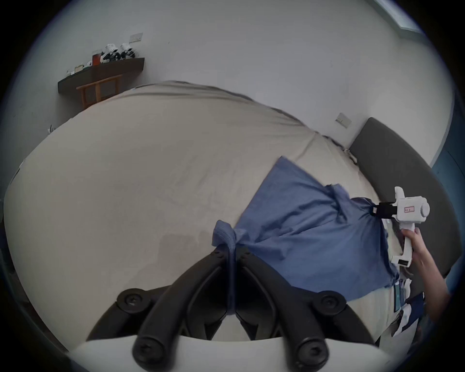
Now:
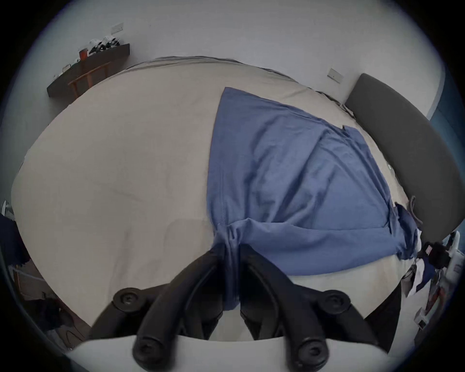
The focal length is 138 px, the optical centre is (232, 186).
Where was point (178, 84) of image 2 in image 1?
[182, 137]
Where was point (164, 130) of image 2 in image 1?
[162, 231]
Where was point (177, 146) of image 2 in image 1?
[177, 261]
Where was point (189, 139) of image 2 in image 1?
[191, 252]
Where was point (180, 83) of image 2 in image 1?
[185, 134]
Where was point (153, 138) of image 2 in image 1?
[150, 243]
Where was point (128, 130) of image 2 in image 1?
[121, 216]
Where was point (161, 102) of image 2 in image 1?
[160, 171]
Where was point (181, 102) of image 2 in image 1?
[182, 177]
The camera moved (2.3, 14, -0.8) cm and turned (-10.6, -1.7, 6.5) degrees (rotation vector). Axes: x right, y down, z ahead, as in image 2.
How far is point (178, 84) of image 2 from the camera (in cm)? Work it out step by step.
In image 1: (182, 137)
Lens distortion: too large to triangulate
Depth by eye ≈ 34.0 cm
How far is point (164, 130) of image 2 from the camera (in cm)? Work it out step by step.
In image 1: (162, 231)
Lens distortion: too large to triangulate
Depth by eye ≈ 20.5 cm
